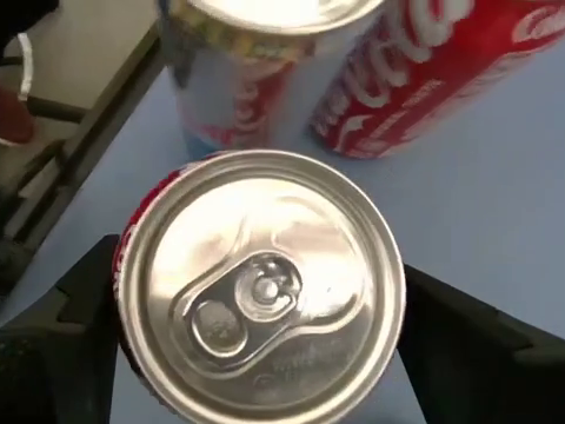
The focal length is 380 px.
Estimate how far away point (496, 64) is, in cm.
10.8
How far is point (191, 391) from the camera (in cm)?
7.1
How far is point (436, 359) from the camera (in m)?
0.078
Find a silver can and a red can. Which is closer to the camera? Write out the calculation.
Silver can: pixel (260, 283), depth ≈ 7.5 cm
Red can: pixel (440, 47), depth ≈ 10.7 cm
Depths: 7.5 < 10.7
Closer to the camera: silver can
